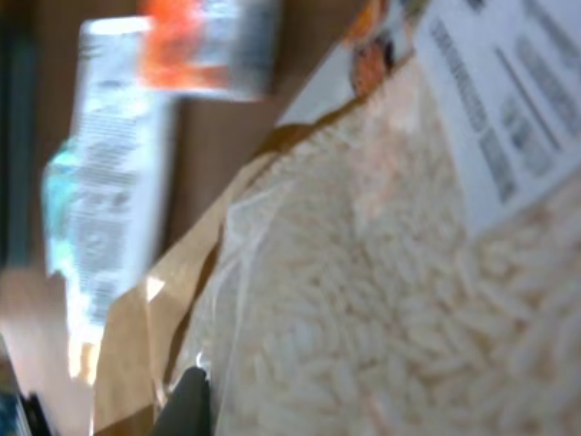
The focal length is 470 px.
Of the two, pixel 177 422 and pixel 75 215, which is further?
pixel 75 215

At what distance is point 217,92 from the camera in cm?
18.6

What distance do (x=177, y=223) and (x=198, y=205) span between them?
26mm

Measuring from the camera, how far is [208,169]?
231 mm

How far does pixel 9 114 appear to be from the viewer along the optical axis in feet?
1.76

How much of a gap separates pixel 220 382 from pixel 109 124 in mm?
189

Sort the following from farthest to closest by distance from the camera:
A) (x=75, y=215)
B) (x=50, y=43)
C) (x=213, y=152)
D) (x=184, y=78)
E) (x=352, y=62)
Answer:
(x=50, y=43) → (x=75, y=215) → (x=213, y=152) → (x=184, y=78) → (x=352, y=62)

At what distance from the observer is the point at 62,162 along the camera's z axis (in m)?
0.32

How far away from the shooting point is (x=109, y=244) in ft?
0.83

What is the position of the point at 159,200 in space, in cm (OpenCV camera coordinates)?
(-7.1, -1.0, 24.7)

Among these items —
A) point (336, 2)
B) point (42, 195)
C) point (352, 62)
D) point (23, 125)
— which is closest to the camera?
point (352, 62)

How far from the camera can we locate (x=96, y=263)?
0.25m

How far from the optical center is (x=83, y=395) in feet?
1.34

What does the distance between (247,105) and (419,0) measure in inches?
4.65

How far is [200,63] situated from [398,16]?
0.350 feet

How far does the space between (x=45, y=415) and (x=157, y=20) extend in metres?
0.53

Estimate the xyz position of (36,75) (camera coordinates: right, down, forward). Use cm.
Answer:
(-30.4, -17.2, 52.0)

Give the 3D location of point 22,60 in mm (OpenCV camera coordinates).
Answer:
(-332, -196, 537)

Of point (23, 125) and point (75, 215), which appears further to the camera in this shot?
point (23, 125)

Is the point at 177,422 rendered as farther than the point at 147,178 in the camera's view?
No

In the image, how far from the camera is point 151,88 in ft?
0.72

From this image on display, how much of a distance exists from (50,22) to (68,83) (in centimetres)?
10.4

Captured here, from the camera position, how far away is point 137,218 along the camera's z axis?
0.810 feet
